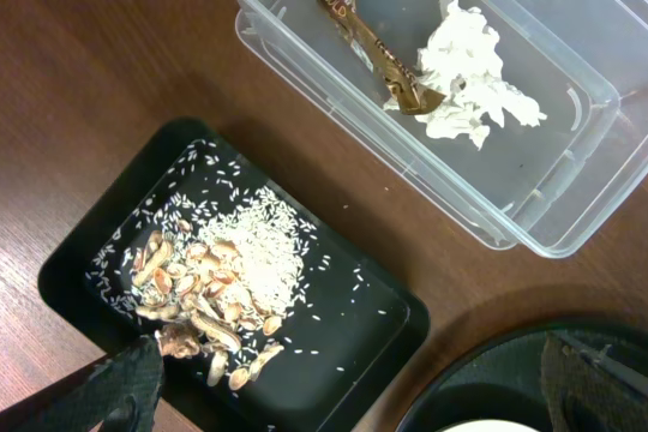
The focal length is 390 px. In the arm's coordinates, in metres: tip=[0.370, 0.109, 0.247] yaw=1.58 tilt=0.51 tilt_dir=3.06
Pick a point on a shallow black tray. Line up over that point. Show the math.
Shallow black tray: at (307, 396)
Spot straight below the gripper: (340, 271)
Gap right in the picture ≈ -0.028 m
Gap up in the picture ≈ -0.111 m
Picture right, in the arm's axes = (cos(yaw), sin(yaw)) = (cos(1.58), sin(1.58)) = (-0.009, 1.000)
Picture up, in the arm's axes = (-sin(yaw), cos(yaw)) = (-1.000, -0.009)
Move = gap right × picture right + gap up × picture up = -0.028 × (-0.009, 1.000) + (-0.111) × (-1.000, -0.009) = (0.111, -0.027) m
Goal = tip + move = (0.370, 0.109) + (0.111, -0.027) = (0.481, 0.082) m
Length of the move = √(0.111² + (-0.027)²) = 0.114 m
Lined up to begin with (within 0.02 m)? 0.114 ≥ 0.02, so no
